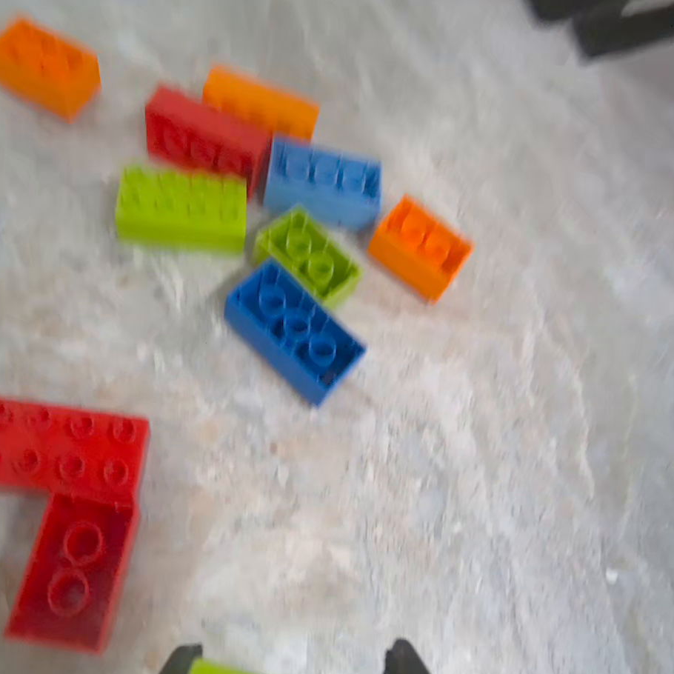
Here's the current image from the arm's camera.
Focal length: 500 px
does moving the orange brick located at [49, 69] to the red lego located at [69, 598] mean bringing it closer to the camera or farther from the camera? closer
Is the red lego located at [69, 598] narrow enough for the fingers, given they open to 1.8cm? Answer yes or no. no
Which way in the image, up or down, should the robot move the red lego located at [69, 598] to put it at the orange brick located at [49, 69]? up
